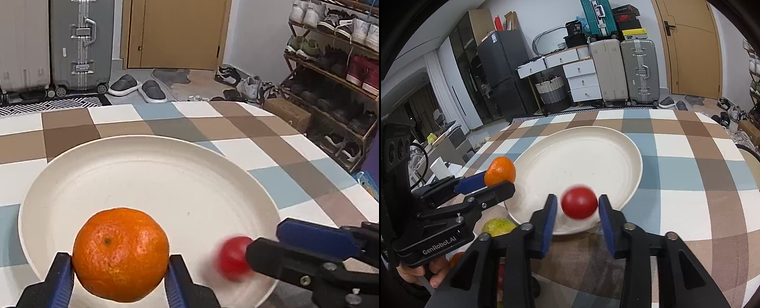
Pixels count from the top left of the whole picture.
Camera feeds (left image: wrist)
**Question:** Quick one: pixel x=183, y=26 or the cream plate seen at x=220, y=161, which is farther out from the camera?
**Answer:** Pixel x=183, y=26, it's more distant.

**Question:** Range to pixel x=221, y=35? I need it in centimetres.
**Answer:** Around 301.1 cm.

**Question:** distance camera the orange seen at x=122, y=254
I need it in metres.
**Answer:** Estimated at 0.105 m.

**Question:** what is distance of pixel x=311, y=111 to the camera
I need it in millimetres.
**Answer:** It's 1747 mm away.

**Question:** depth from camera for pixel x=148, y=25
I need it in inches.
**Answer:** Its depth is about 103.8 in.

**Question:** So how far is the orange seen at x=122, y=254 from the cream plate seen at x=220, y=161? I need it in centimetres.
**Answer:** About 21.8 cm.

